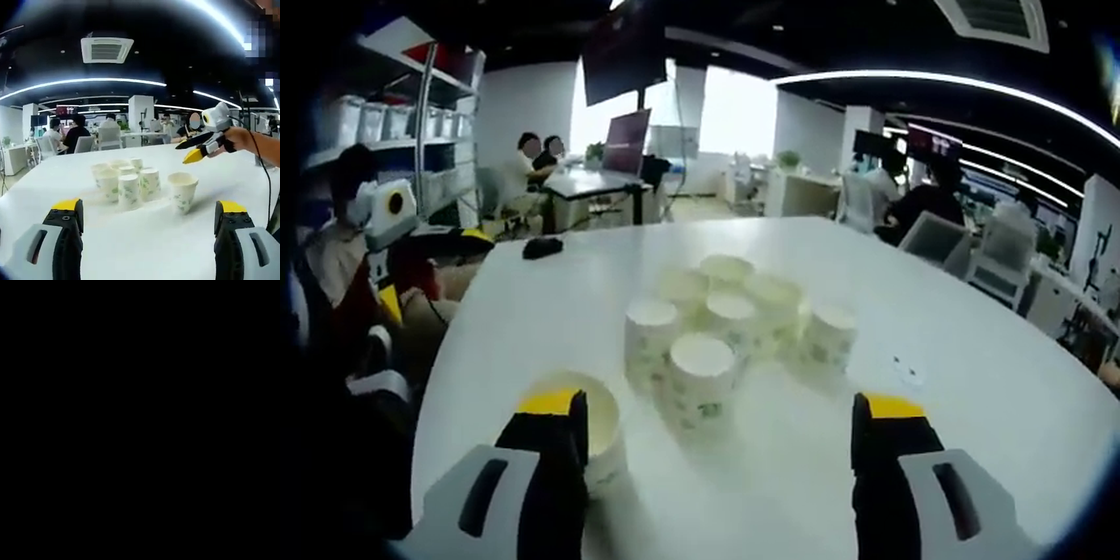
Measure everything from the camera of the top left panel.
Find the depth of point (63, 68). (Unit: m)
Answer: 2.590
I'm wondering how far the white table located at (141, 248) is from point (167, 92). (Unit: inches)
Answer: 210.9
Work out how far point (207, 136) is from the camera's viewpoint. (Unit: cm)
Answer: 33.8
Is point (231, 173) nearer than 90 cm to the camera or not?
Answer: yes
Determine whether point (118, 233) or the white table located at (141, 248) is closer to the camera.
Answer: white table located at (141, 248)
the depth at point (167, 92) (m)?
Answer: 4.896
